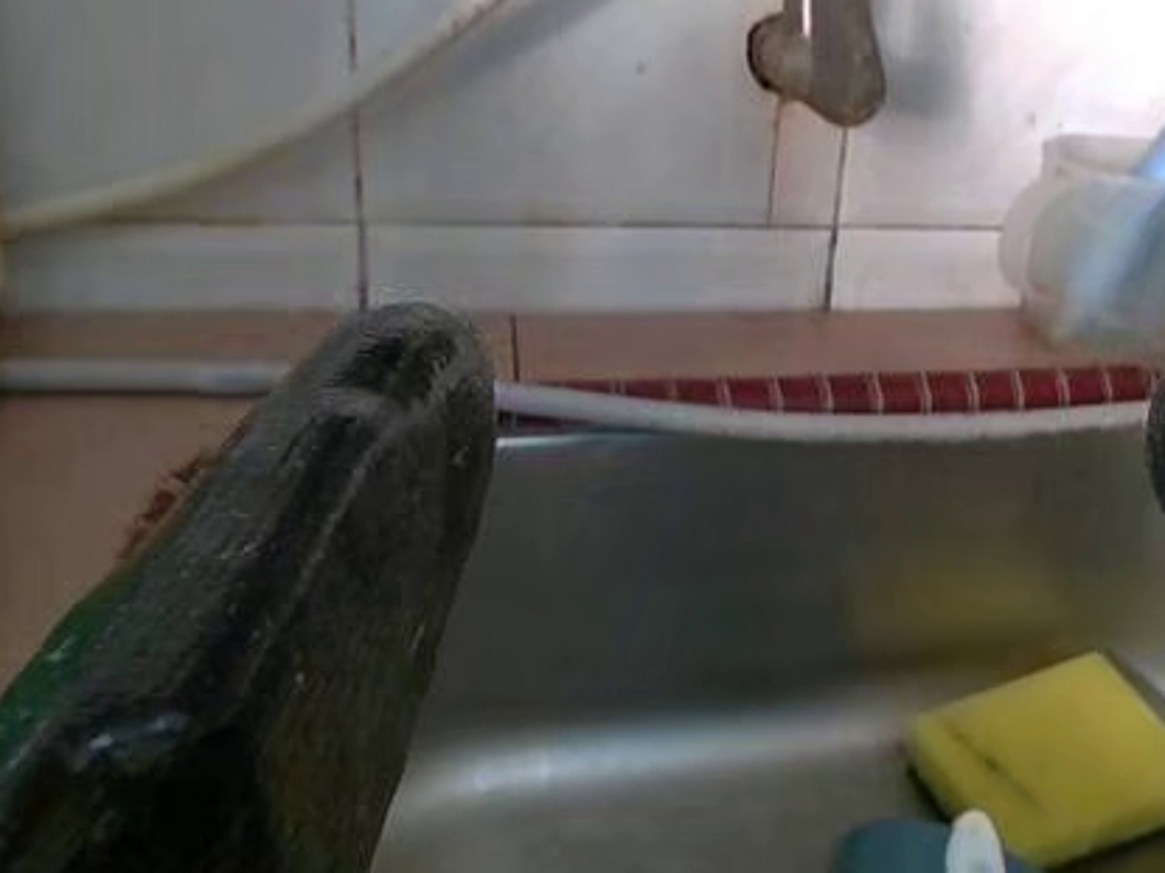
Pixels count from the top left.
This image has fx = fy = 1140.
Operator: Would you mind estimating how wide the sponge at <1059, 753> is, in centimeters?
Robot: 6.6
